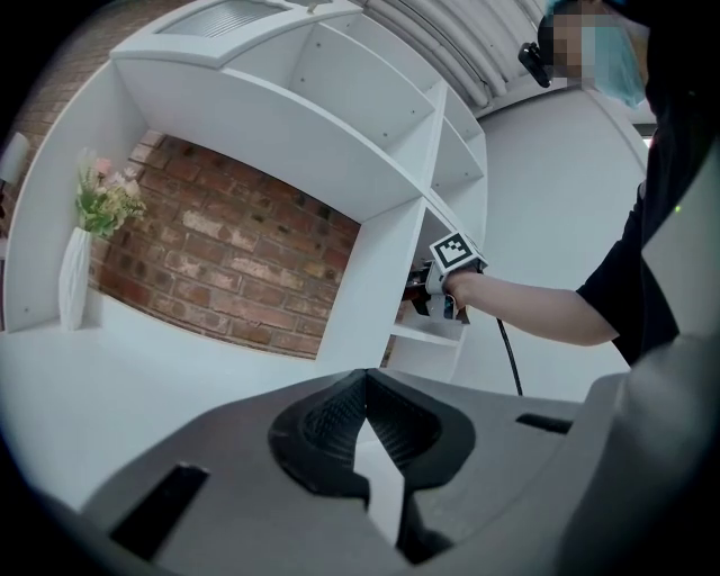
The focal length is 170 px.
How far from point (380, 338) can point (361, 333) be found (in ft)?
0.185

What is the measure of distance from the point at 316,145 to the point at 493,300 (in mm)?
388

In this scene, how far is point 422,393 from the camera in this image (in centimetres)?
7.3

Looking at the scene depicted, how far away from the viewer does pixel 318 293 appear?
0.522 meters

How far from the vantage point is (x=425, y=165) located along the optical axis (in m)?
0.294

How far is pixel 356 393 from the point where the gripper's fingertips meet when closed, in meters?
0.025

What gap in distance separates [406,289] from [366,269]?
10.0 centimetres

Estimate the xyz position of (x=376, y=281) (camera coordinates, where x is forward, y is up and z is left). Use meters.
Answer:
(0.332, 0.009, -0.028)

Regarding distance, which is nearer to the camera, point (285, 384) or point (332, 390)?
point (332, 390)

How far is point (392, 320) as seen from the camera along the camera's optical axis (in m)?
0.272

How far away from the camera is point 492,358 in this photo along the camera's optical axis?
1.881 ft

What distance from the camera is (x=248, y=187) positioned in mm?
388

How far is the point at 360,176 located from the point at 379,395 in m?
0.348

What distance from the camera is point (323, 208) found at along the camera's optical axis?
0.509 m

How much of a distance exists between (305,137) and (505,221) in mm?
951

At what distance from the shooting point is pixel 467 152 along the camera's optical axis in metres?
0.414

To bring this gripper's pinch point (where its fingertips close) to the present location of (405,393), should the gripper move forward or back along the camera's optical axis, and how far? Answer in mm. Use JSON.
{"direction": "back", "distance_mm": 35}

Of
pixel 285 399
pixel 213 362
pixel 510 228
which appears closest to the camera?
pixel 285 399

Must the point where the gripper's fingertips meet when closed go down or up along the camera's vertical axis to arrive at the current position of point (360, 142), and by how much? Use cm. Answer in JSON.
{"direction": "up", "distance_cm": 27.8}

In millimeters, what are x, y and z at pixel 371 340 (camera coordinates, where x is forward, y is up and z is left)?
(285, -93, -17)

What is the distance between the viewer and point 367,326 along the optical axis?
0.307 metres

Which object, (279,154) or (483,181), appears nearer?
(279,154)

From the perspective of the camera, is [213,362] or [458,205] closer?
[213,362]

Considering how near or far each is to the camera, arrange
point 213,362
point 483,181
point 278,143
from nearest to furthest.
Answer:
point 278,143, point 213,362, point 483,181

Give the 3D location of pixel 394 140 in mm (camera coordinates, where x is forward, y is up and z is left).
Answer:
(464, 494, -109)

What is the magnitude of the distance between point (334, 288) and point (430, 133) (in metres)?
0.511

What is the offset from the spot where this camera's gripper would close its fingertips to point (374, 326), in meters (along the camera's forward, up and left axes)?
(0.183, -0.018, -0.013)
